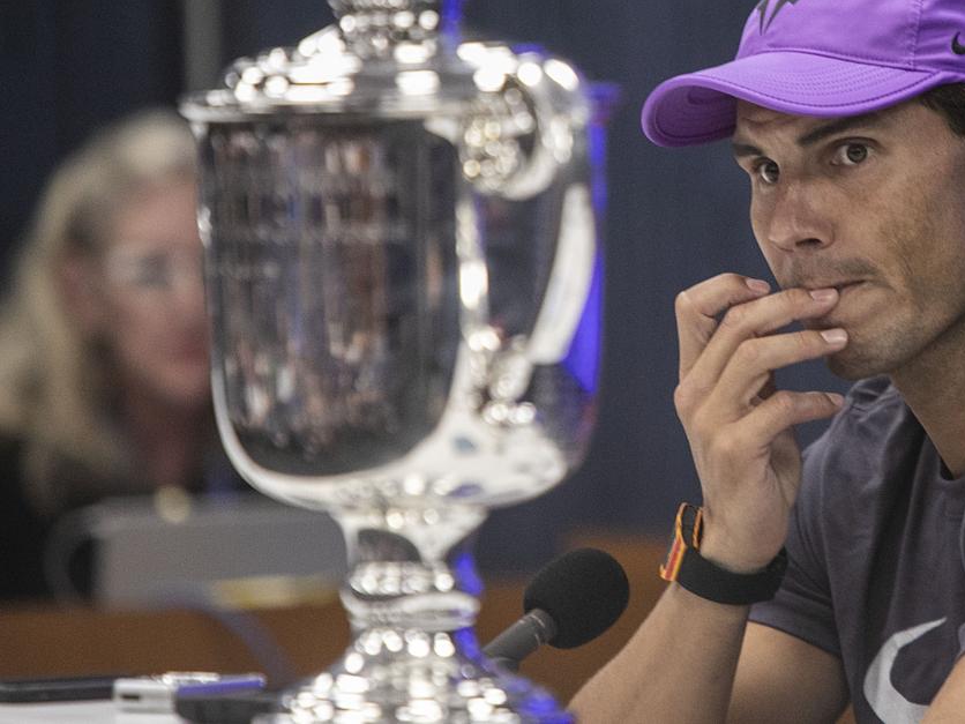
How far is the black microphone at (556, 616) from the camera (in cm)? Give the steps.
Edge pixels: (505, 669), (616, 559)
Physical size across the line of sight ≈ 8.8 cm
Size in the image = √((616 - 505)² + (669 - 559)²) = 156 px
Focal length ≈ 16680 px
Depth = focal length · physical size / size in the image = 16680 · 8.8 / 156 = 940.9 cm
